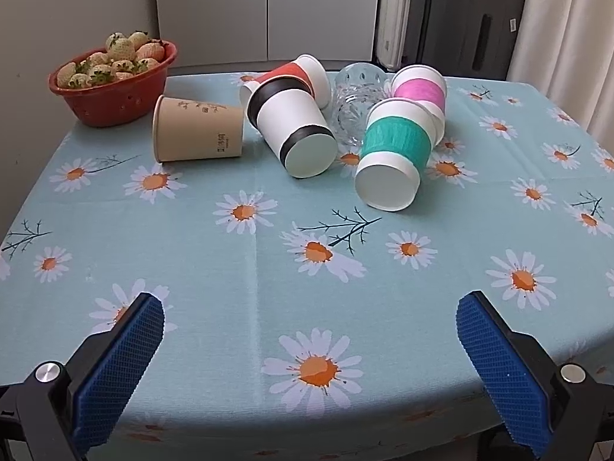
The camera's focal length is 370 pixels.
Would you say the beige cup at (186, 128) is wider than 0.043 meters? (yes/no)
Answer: yes
